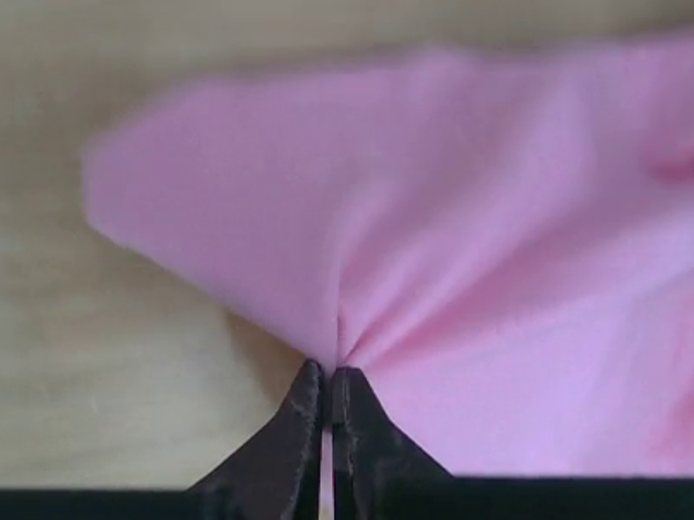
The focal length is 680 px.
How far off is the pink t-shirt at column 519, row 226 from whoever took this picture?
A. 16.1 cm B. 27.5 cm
B
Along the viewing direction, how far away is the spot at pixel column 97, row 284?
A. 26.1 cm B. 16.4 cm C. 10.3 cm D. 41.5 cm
A
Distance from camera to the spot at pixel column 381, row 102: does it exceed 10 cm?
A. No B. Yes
B
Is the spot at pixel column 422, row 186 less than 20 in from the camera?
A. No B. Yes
B
